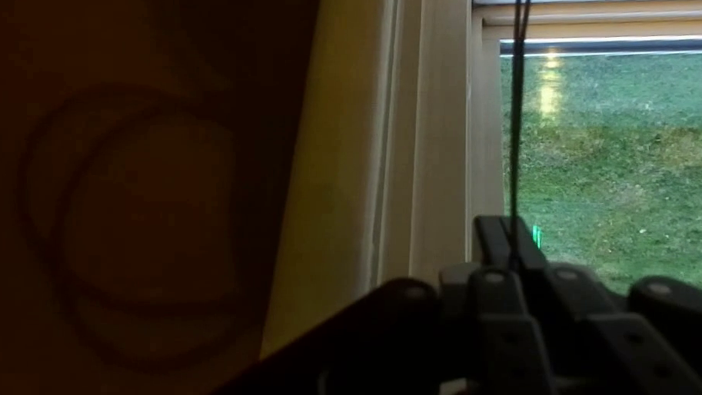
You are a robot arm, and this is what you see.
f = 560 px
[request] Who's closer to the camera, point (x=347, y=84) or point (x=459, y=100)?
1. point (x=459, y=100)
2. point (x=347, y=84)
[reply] 2
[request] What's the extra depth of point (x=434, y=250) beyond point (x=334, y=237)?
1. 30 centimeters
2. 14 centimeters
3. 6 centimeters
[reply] 3
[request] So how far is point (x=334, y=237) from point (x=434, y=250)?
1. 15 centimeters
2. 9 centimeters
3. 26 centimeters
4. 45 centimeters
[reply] 2
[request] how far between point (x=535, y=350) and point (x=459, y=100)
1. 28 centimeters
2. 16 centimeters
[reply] 1
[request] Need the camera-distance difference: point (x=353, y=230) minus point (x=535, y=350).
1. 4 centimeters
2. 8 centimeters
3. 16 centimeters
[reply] 3
